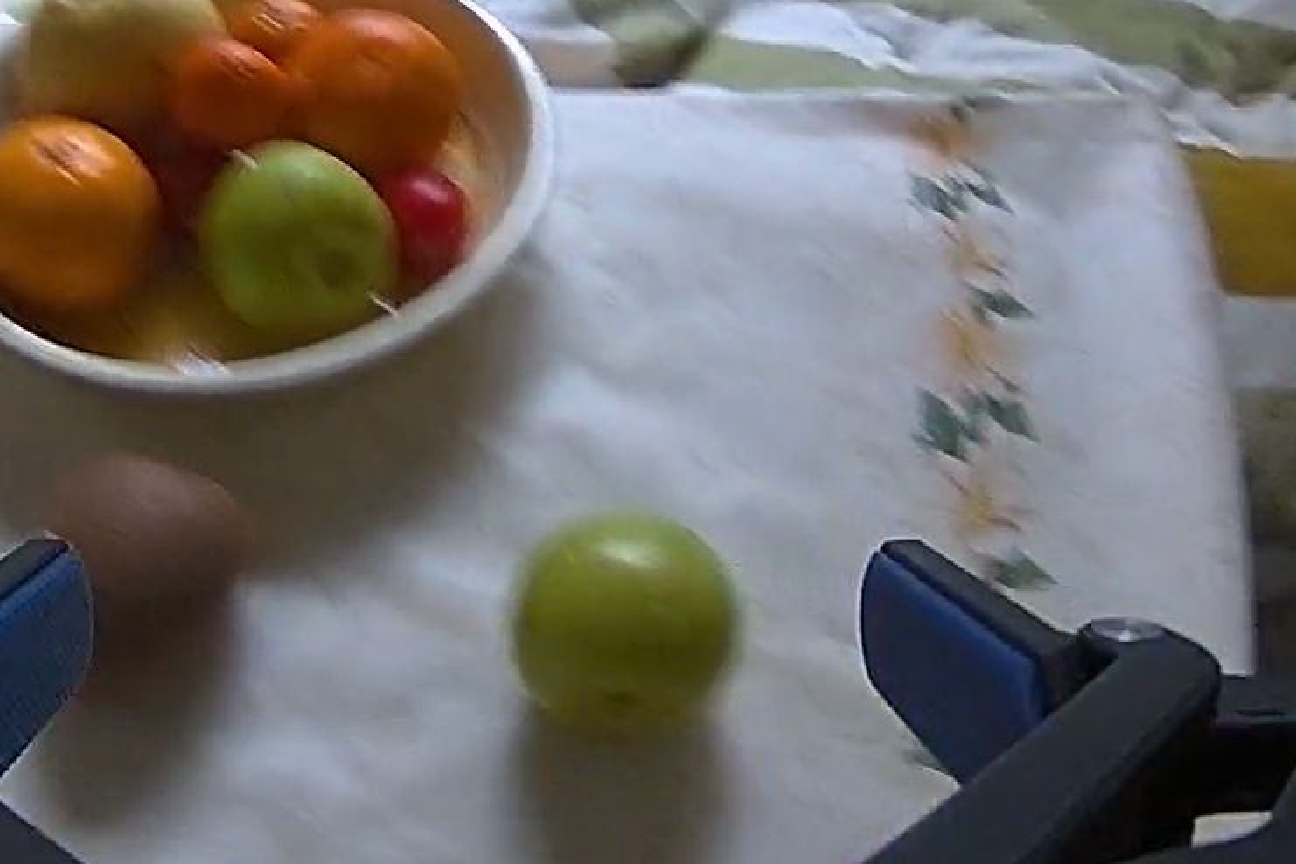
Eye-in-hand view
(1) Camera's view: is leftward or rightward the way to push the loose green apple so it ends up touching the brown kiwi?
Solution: Leftward
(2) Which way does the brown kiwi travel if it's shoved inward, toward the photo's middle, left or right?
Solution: Right
